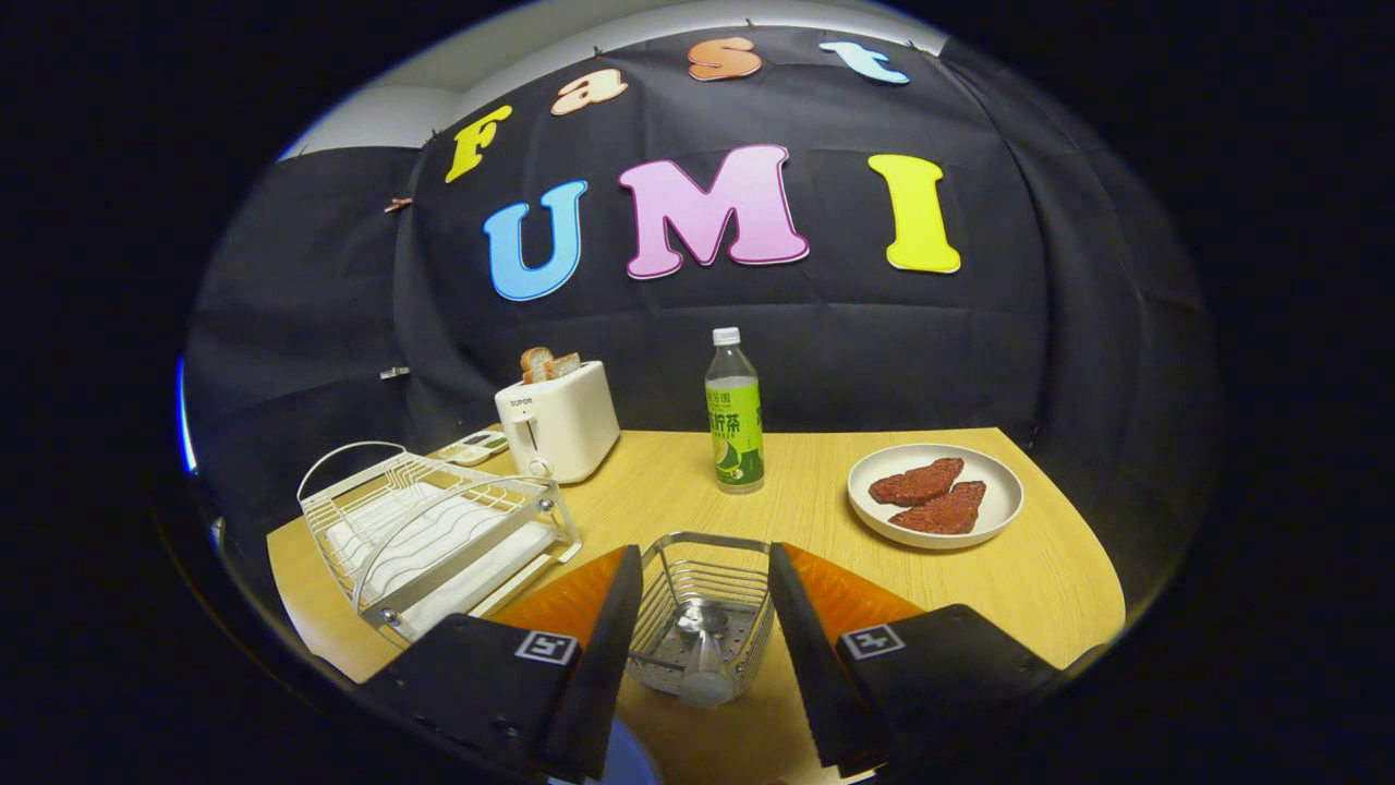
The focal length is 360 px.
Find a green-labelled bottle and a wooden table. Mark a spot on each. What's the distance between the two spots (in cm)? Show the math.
Green-labelled bottle: at (732, 420), depth ≈ 39.1 cm
Wooden table: at (807, 481), depth ≈ 42.7 cm
Offset in the image plane ≈ 13.2 cm
Depth offset = 42.7 - 39.1 = 3.6 cm
Total distance = sqrt(offset in the image plane^2 + depth offset^2) = sqrt(13.2^2 + 3.6^2) = 13.7 cm
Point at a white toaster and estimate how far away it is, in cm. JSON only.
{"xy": [558, 426], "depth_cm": 45.5}
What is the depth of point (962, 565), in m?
0.22
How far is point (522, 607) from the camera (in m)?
0.09
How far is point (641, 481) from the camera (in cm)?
48.6
